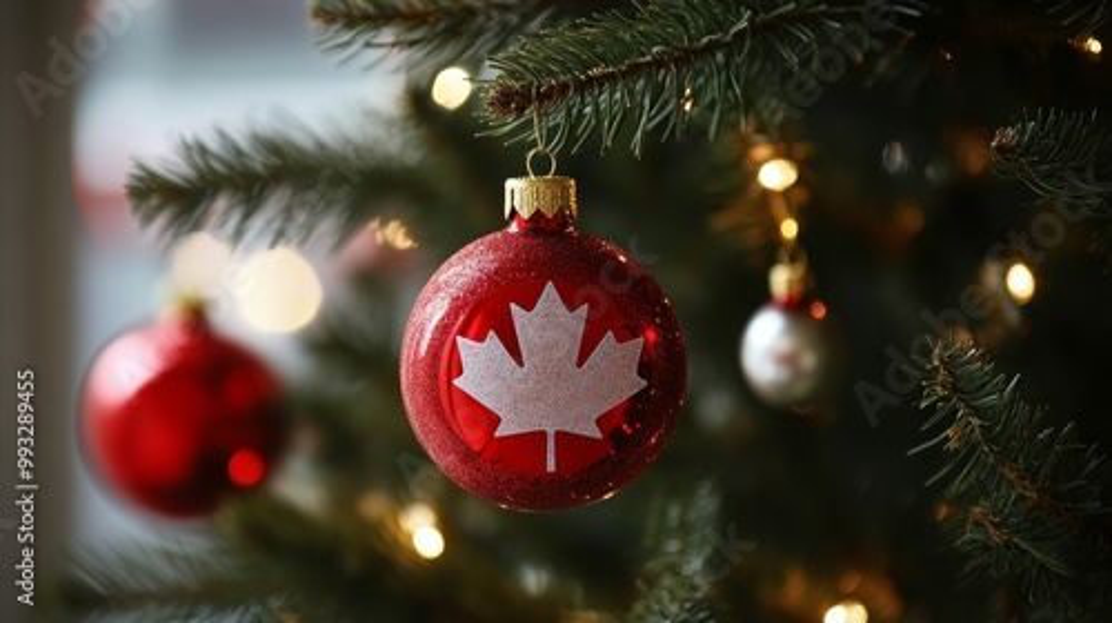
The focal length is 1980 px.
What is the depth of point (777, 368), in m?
0.685
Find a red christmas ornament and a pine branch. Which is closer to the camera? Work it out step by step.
Red christmas ornament: at (543, 359), depth ≈ 52.5 cm
Pine branch: at (274, 183), depth ≈ 72.3 cm
Depths: 52.5 < 72.3
Answer: red christmas ornament
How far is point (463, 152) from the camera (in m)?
0.727
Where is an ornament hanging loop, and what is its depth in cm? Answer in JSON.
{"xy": [539, 147], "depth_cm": 54.5}
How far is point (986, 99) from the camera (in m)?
0.635
